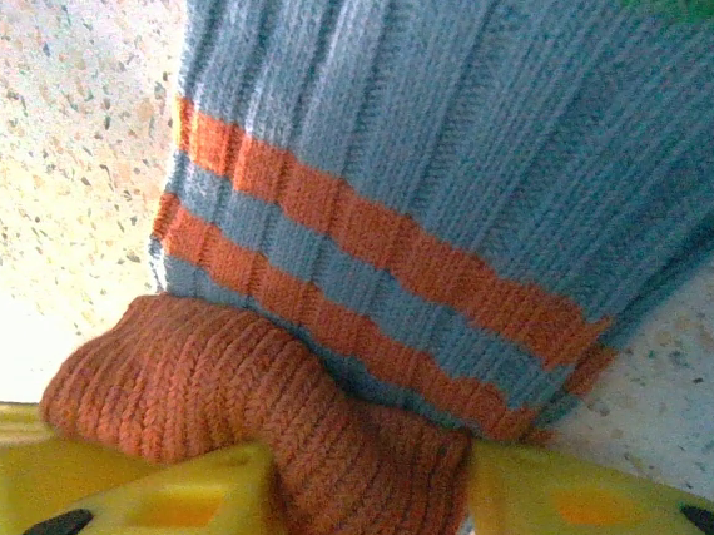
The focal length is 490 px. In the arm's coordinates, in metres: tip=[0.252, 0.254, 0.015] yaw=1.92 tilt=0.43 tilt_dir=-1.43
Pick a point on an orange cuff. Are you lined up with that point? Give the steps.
Orange cuff: at (192, 377)
Going straight down, the gripper lands at: (383, 457)
Offset right in the picture ≈ -0.027 m
Offset up in the picture ≈ 0.022 m
Picture right, in the arm's axes = (cos(yaw), sin(yaw)) = (cos(1.92), sin(1.92)) = (-0.342, 0.940)
Picture up, in the arm's axes = (-sin(yaw), cos(yaw)) = (-0.940, -0.342)
Move = offset right · picture right + offset up · picture up = -0.027 · (-0.342, 0.940) + 0.022 · (-0.940, -0.342) = (-0.011, -0.033) m
Goal = tip + move = (0.252, 0.254) + (-0.011, -0.033) = (0.241, 0.221) m
Length of the move = √((-0.011)² + (-0.033)²) = 0.035 m
Lined up (within 0.02 m)? 0.035 ≥ 0.02, so no
